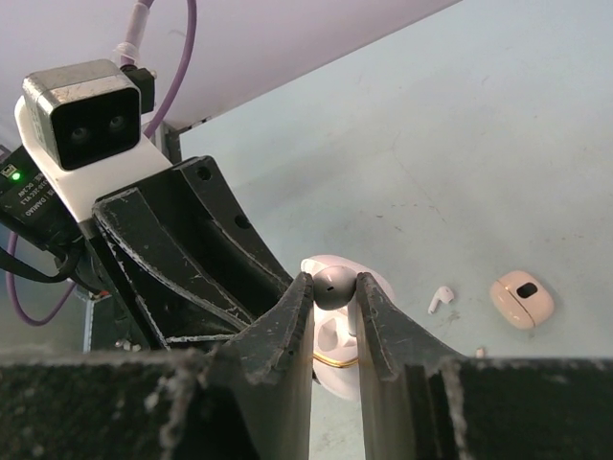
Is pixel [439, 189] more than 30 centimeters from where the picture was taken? yes
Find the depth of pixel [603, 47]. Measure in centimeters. 52.2 centimeters
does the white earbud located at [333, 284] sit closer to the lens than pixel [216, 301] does yes
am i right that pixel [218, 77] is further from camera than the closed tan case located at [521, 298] yes
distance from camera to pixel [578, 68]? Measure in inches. 20.4 inches
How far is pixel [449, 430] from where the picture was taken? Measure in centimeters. 3.1 centimeters
